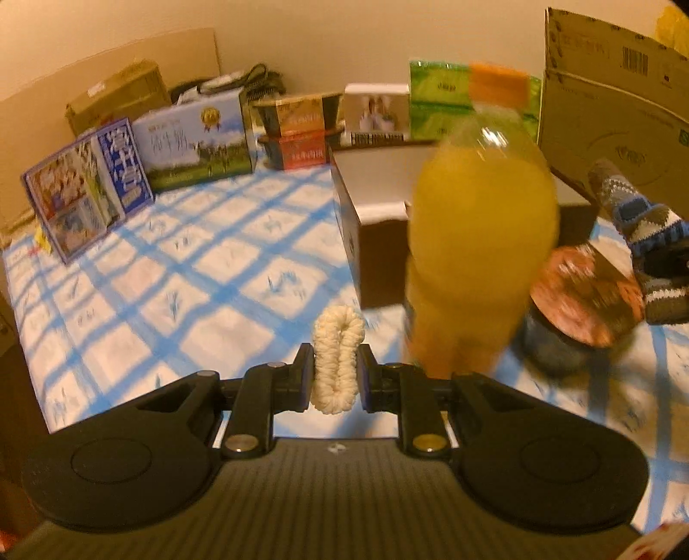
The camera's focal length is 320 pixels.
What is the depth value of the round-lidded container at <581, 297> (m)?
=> 0.240 metres, roughly.
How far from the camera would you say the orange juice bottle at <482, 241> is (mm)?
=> 141 millimetres.
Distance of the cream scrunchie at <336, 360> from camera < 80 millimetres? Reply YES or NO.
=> NO
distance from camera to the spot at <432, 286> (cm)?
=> 17.2 centimetres or so.
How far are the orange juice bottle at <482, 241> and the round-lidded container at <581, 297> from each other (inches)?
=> I'd say 7.7 inches.
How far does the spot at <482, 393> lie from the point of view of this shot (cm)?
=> 8.0 centimetres, roughly.
